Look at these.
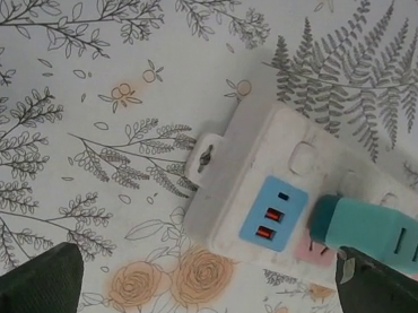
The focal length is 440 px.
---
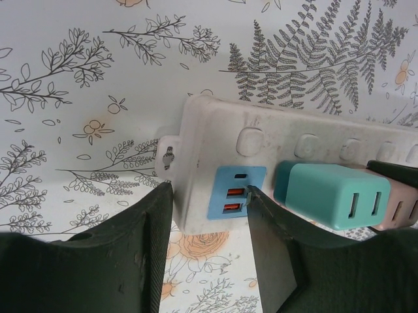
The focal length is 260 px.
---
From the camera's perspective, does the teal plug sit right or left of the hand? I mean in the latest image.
Right
